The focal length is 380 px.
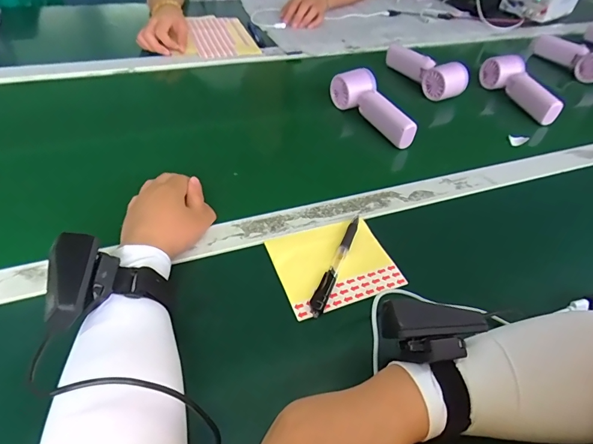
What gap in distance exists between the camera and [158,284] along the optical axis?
12.26 inches

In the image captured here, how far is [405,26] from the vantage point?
0.935m

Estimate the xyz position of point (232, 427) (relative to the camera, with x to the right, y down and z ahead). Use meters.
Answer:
(-0.053, 0.172, 0.321)

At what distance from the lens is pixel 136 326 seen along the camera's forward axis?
0.280 meters

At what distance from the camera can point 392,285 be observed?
0.386m

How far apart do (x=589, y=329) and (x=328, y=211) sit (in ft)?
0.868

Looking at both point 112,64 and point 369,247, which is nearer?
point 369,247

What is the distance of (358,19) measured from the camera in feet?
2.827

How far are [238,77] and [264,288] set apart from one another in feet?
1.797

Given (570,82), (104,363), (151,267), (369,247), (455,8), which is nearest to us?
(104,363)

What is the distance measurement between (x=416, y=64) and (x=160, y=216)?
55.0cm

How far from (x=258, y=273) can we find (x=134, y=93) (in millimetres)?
501

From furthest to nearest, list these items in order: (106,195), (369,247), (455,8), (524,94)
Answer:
1. (455,8)
2. (524,94)
3. (106,195)
4. (369,247)

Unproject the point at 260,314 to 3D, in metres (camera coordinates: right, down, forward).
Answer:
(-0.034, 0.088, 0.366)

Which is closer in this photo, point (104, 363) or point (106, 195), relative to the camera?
point (104, 363)

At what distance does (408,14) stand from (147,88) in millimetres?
679

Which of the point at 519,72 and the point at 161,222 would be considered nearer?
the point at 161,222

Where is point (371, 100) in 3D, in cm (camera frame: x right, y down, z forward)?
(11.3, -18.4, 58.0)

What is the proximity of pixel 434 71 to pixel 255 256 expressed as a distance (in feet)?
1.541

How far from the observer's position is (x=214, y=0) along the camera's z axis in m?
0.996

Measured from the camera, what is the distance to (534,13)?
94.7 centimetres

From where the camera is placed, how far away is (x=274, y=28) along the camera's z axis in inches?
32.98

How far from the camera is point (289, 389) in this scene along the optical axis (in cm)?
34.4
